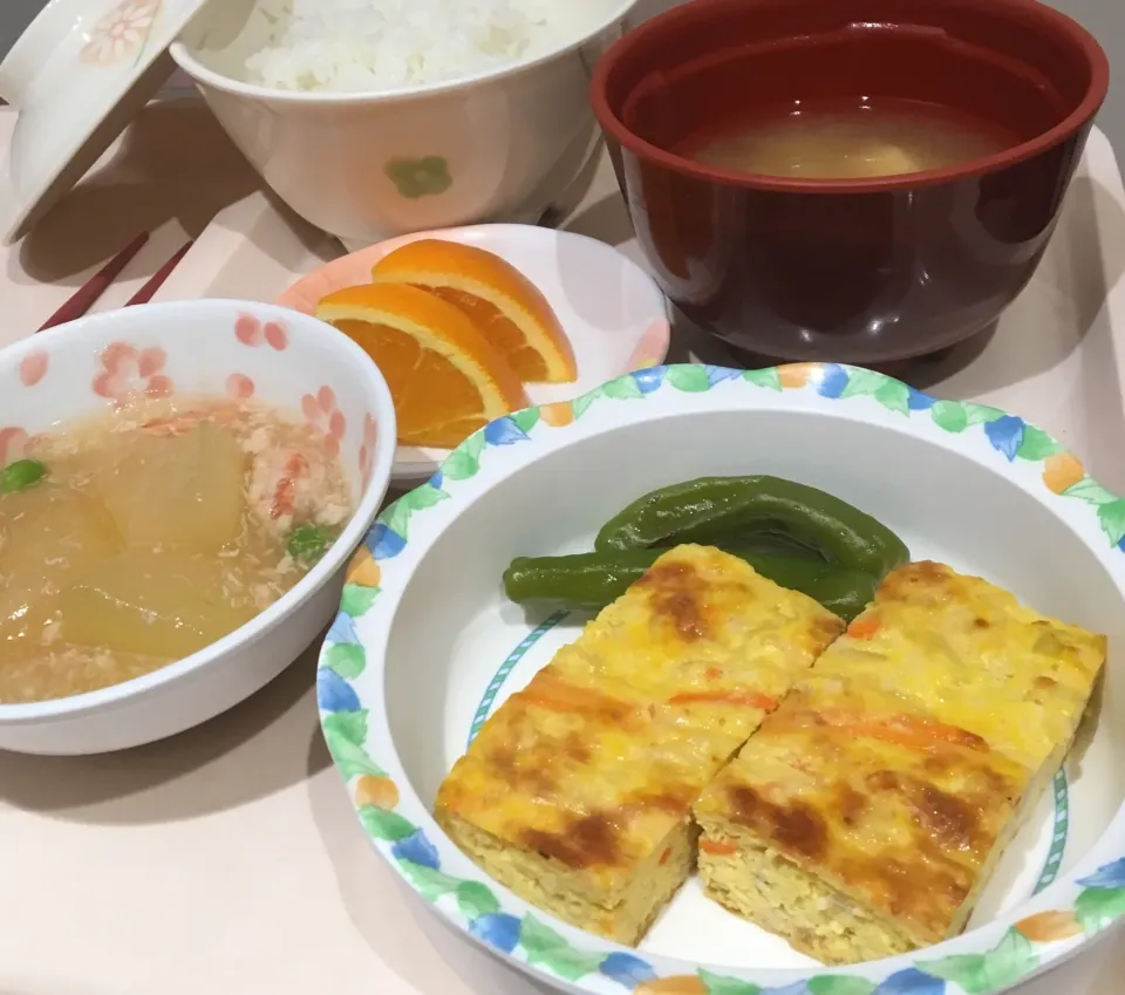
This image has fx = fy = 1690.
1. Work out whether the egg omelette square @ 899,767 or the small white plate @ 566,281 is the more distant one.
I'd go with the small white plate.
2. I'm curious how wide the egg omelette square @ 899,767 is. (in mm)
Something like 52 millimetres.
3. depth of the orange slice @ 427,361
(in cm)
Around 42.3 centimetres.
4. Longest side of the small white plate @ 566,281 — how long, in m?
My estimate is 0.105 metres.
